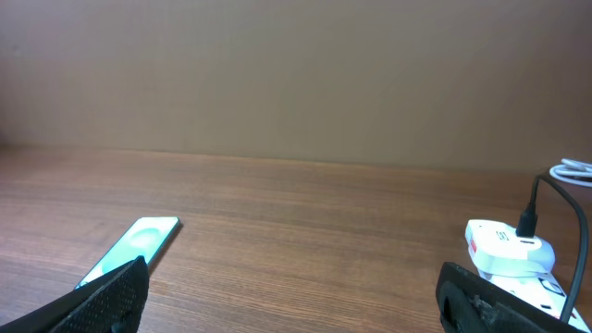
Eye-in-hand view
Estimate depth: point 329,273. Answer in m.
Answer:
0.349 meters.
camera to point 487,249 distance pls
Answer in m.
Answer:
0.303 meters.
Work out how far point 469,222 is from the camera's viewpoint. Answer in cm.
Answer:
38.3 centimeters.
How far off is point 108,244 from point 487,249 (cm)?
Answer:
46.8 centimeters.
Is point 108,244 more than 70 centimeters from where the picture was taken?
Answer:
No.
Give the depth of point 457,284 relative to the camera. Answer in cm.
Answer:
8.4 centimeters.
